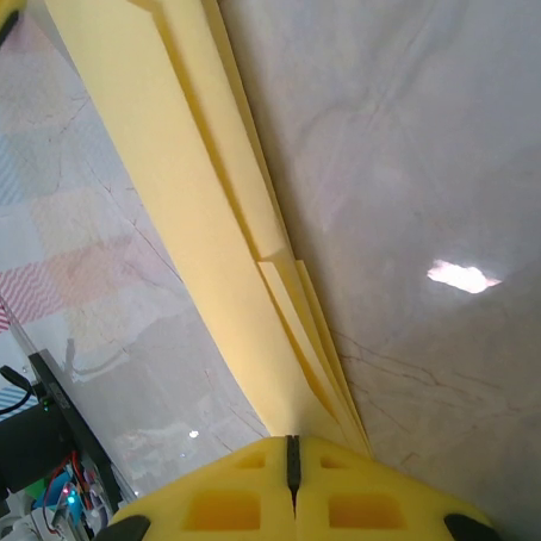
> Test item: indicate whether the yellow sheet at (153,66) is located left or right of the gripper.
(a) right
(b) left
(b)
> Estimate how far from the lens the yellow sheet at (153,66) is.
(a) 3in
(b) 2in
(a)
